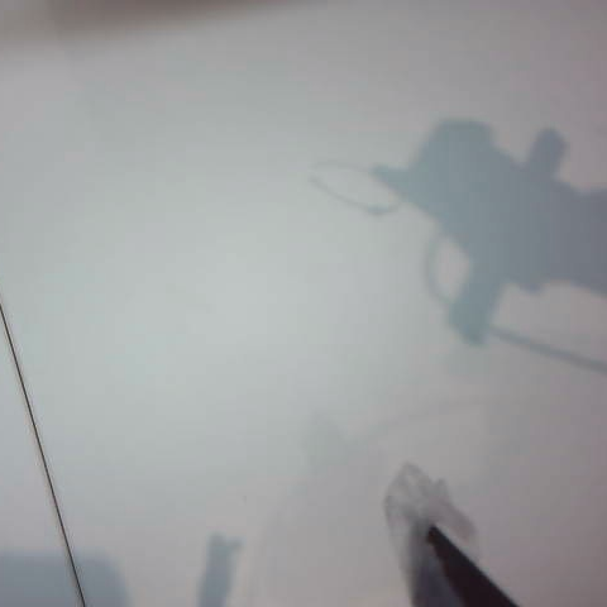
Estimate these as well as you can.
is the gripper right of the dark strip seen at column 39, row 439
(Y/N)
Y
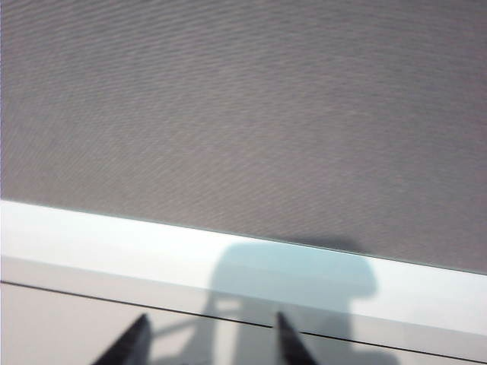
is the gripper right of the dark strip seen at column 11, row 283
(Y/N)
Y
